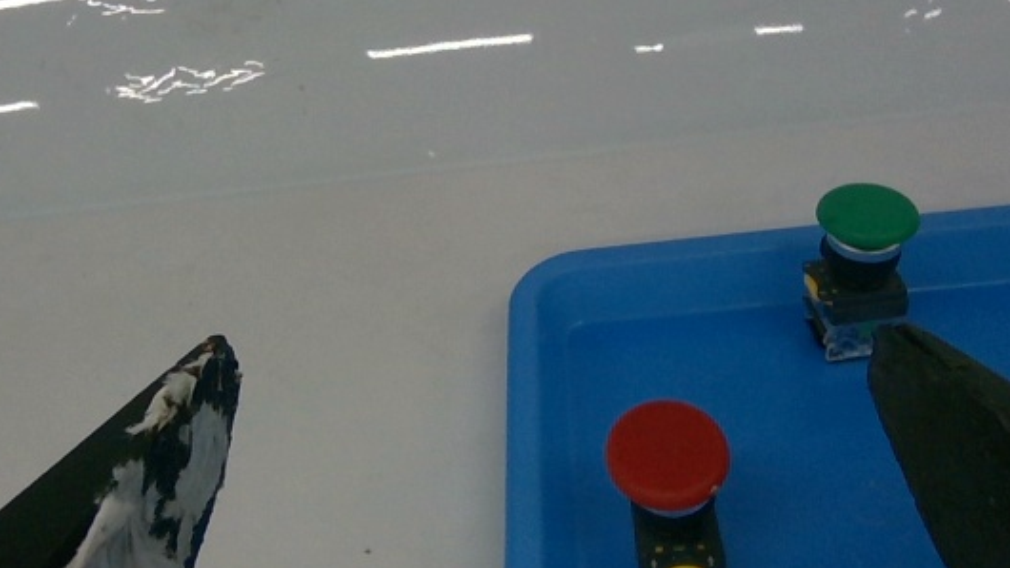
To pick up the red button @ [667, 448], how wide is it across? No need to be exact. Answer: 4 centimeters
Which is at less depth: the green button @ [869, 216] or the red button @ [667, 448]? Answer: the red button
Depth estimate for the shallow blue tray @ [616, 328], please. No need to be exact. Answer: 38 centimeters
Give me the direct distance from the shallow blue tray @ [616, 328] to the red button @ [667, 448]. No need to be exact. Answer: 14 centimeters
